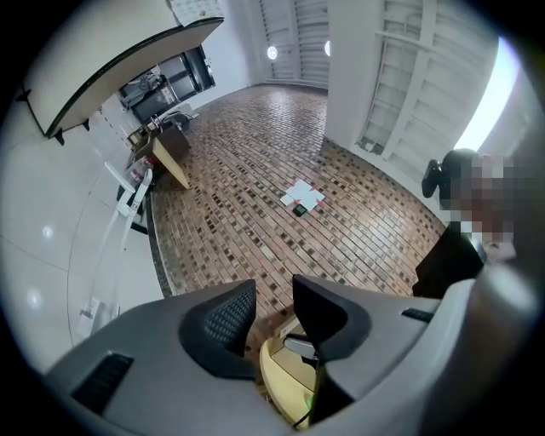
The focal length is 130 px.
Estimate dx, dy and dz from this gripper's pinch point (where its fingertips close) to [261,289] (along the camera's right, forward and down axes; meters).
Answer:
(-0.092, 0.673, 0.445)

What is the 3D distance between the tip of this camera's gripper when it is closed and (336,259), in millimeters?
854

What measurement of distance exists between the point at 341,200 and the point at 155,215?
2027mm

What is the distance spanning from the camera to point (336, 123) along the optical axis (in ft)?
4.075

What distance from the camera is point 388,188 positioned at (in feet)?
3.281

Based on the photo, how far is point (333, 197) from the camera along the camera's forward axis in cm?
103.3

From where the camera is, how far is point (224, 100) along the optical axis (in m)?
3.469

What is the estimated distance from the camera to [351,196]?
101.7 cm

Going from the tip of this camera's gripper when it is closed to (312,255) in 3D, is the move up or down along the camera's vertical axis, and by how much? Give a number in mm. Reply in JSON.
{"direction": "down", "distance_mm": 222}

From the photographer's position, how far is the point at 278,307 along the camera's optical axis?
716 mm

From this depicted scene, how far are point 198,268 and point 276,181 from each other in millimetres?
1017

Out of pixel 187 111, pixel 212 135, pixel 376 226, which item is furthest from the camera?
pixel 187 111

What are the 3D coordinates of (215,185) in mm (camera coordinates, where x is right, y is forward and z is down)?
(-624, 1300, -326)

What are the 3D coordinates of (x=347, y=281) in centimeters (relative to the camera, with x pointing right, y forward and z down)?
(49.2, 72.8, 44.0)

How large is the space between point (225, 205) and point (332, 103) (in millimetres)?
1609

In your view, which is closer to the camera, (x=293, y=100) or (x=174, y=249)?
(x=174, y=249)

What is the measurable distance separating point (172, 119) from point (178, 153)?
1.041 m

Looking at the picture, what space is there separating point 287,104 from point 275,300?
336.0cm

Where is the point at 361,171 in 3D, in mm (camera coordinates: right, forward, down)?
(902, 1134, -451)

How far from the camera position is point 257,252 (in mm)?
908

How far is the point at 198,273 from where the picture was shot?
87.5 cm

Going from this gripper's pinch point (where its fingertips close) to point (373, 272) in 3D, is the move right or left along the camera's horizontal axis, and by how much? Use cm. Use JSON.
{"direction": "right", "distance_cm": 68.6}

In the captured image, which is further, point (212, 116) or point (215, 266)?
point (212, 116)

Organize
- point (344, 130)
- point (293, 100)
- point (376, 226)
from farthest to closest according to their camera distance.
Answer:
1. point (293, 100)
2. point (344, 130)
3. point (376, 226)

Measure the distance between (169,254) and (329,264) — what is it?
4.437 ft

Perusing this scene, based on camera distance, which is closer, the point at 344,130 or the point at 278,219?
the point at 278,219

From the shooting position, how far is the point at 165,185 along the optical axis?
4.860 ft
